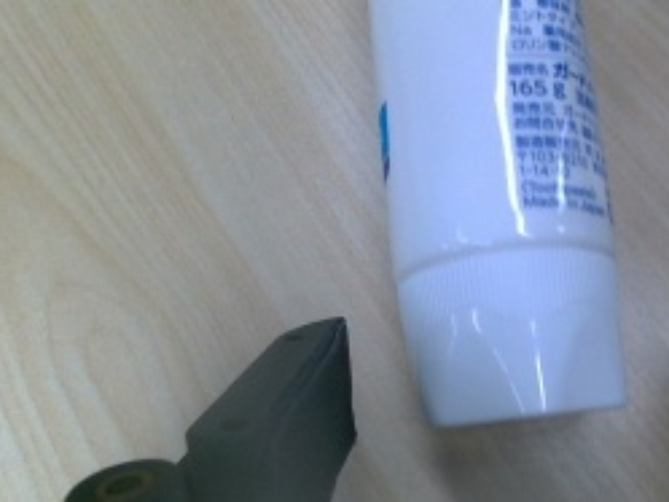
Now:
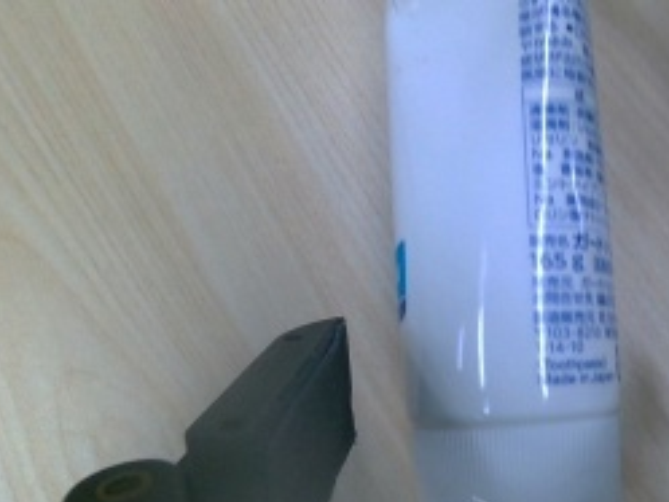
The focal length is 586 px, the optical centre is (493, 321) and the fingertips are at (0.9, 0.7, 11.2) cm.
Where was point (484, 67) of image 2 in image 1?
out of view
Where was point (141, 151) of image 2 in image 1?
[132, 73]
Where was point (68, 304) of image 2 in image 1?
[60, 219]
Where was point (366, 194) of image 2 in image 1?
[353, 99]
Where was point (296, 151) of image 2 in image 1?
[284, 65]
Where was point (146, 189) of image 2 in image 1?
[137, 108]
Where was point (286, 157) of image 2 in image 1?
[273, 70]
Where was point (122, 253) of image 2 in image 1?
[113, 169]
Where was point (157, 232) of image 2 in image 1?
[148, 147]
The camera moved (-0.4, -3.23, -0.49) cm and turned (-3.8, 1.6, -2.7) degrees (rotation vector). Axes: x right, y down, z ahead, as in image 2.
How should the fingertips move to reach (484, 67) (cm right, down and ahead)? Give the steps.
Same point in image 1: out of view, so can't triangulate
Depth ~ 9.8 cm
Right of the camera = (x - centre x) * depth / focal length = (484 - 493) * 9.8 / 586 = -0.2 cm
Down from the camera = (y - centre y) * depth / focal length = (67 - 321) * 9.8 / 586 = -4.2 cm
From the fingertips = (right, down, depth) - fingertips = (-0.2, -4.2, 9.8) - (0.9, 0.7, 11.2) = (-1.1, -4.9, -1.4) cm
Between the fingers? no
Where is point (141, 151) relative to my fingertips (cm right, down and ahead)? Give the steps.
Same point in image 1: (132, 73)
Lens distortion: small
With the camera's turn undone = (132, 73) rotated by (3.8, -1.6, 2.7) degrees = (110, 3)
Parallax in y = 3 - 151 = -148 px
Pixels from centre = 3 - 321 = -318 px
Depth = (focal length * move down - pixels from centre * move ahead) / parallax = (586 * (-3.23) - (-318) * (-0.49)) / (-148) = (-1892.78 - 155.82) / (-148) = -2048.6 / (-148) = 13.8 cm
Right of the camera = (x - centre x) * depth / focal length = (141 - 493) * 13.8 / 586 = -8.3 cm
Down from the camera = (y - centre y) * depth / focal length = (151 - 321) * 13.8 / 586 = -4.0 cm
From the fingertips = (right, down, depth) - fingertips = (-8.3, -4.0, 13.8) - (0.9, 0.7, 11.2) = (-9.2, -4.7, 2.6) cm
Between the fingers? no
